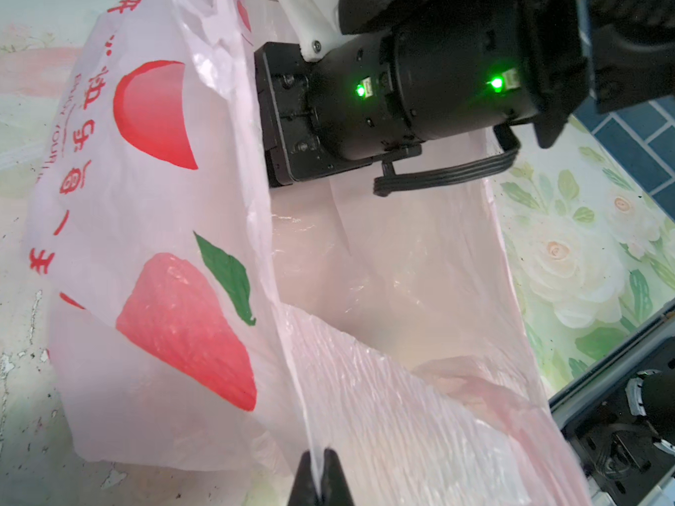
Question: Out of pixel x=553, y=69 and pixel x=150, y=478, which one is the farther away?
Answer: Pixel x=150, y=478.

Question: Please compute the straight-line distance between pixel x=563, y=106 and pixel x=647, y=429. No need to be exact. Write numbers in words.
Answer: Thirty-six centimetres.

Question: depth from camera for pixel x=601, y=501
No need to be exact. Write numbers in words.
Answer: Thirty centimetres.

Question: quick q: pixel x=563, y=106 farther from cam than pixel x=641, y=178? Reply YES or NO.
Answer: NO.

Question: depth from camera for pixel x=647, y=429
No need to be exact. Write numbers in words.
Answer: Thirty-three centimetres.

Question: Taking depth into account, what's the distance between pixel x=601, y=501 and pixel x=136, y=78? No need to be exact. Write numbers in words.
Answer: Forty-five centimetres.

Question: How far are pixel x=641, y=178 and pixel x=150, y=478 from each other? No need to be exact. Write numbers in words.
Answer: Seventy-six centimetres.

